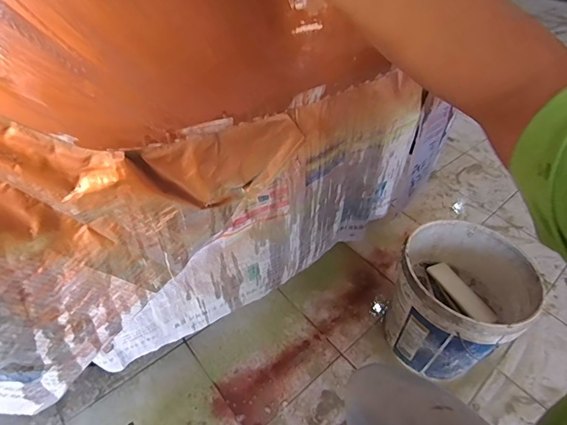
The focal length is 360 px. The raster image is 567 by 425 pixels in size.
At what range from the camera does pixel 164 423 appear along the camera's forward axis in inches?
33.56

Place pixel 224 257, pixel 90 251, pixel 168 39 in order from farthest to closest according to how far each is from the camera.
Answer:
pixel 224 257
pixel 90 251
pixel 168 39

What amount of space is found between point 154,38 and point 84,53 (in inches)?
2.15

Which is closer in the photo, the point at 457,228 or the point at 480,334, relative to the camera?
the point at 480,334

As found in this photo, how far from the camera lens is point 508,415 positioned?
2.922 ft

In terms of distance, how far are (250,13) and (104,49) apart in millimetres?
129

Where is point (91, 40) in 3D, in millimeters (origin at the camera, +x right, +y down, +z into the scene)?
(-146, -131, 282)

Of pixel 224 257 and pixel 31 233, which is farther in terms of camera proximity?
pixel 224 257

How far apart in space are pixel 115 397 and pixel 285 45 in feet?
2.971

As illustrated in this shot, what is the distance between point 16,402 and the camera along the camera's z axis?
0.467 meters

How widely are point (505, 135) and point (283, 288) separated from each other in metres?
0.918

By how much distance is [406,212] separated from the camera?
1444mm

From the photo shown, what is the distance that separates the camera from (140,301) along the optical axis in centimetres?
49.8

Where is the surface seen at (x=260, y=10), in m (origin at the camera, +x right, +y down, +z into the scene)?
(-0.021, -0.188, 0.335)

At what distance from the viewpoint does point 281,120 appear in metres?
0.487

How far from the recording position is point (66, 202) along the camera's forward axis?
14.40 inches

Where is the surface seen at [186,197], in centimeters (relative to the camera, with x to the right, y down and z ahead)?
(-11.6, -1.8, 44.0)

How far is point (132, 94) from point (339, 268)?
3.183 feet

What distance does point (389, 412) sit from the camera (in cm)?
63.0

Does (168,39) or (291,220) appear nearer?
(168,39)

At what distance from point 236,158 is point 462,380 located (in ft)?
2.880

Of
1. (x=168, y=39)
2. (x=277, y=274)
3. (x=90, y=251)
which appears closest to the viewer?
(x=168, y=39)

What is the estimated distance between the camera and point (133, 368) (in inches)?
36.88
